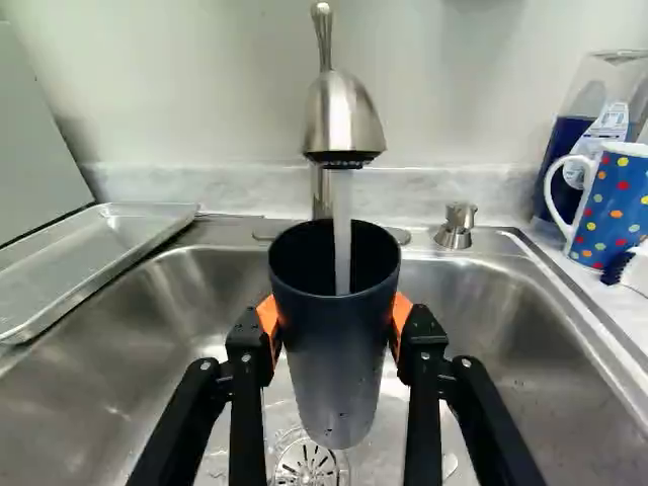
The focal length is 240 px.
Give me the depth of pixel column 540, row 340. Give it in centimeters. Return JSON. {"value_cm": 27.8}
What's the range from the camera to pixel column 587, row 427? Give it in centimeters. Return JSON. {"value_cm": 20.5}
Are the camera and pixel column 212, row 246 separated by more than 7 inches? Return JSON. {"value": true}
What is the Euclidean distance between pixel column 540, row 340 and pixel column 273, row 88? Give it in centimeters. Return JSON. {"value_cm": 51.6}
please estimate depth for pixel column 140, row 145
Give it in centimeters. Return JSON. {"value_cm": 47.3}
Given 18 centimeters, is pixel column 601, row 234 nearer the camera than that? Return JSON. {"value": false}
